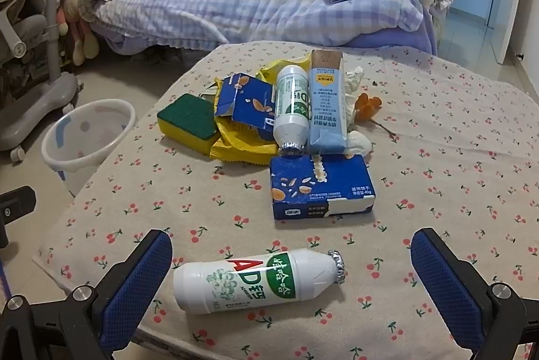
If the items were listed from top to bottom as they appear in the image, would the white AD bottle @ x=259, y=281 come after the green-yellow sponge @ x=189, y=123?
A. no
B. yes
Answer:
B.
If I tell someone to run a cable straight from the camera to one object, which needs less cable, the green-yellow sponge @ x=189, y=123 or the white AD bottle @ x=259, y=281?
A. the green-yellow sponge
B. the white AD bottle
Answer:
B.
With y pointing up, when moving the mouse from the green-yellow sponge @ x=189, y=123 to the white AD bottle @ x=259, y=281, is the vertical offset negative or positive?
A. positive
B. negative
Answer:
B.
